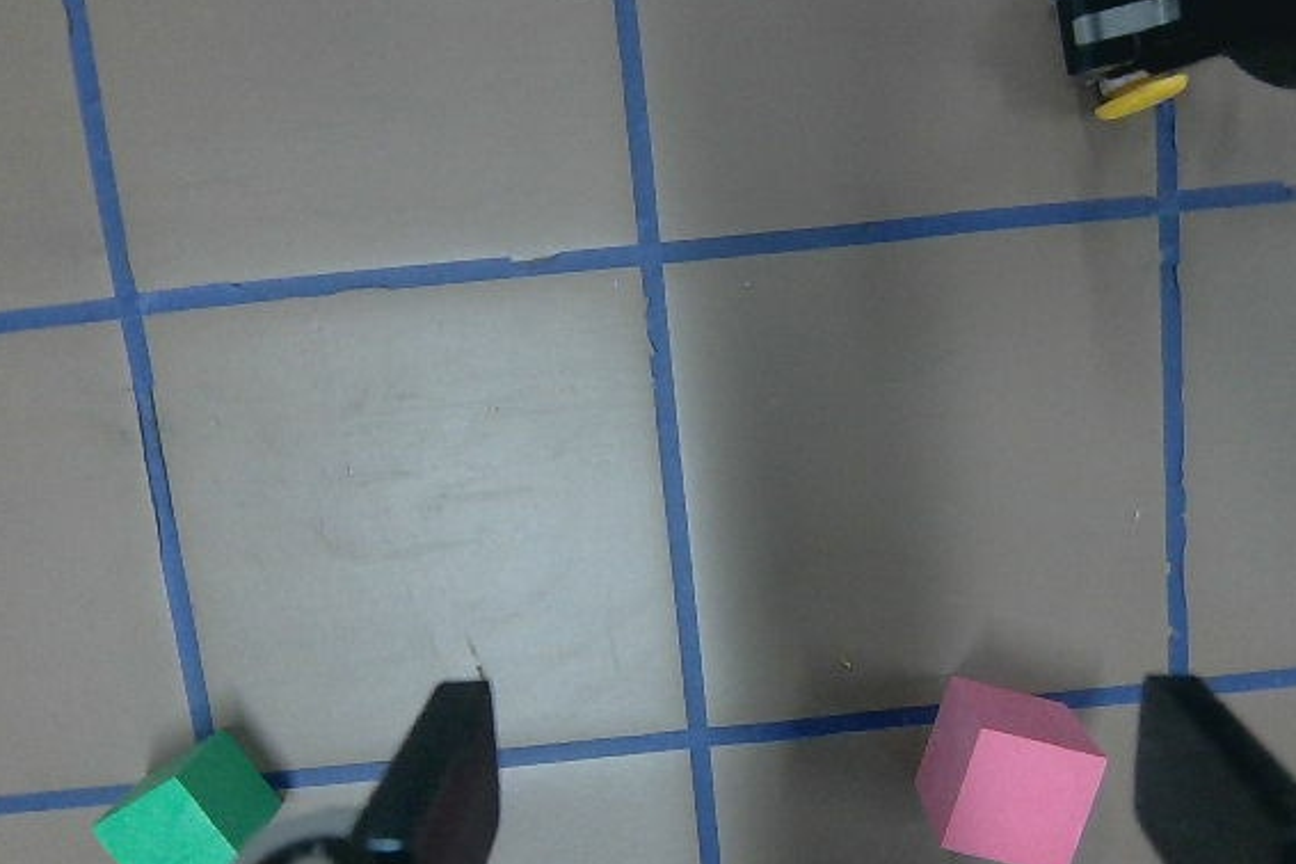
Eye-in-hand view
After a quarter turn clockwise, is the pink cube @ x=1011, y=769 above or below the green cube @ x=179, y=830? below
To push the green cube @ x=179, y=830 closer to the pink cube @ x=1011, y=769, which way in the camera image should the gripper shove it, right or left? right
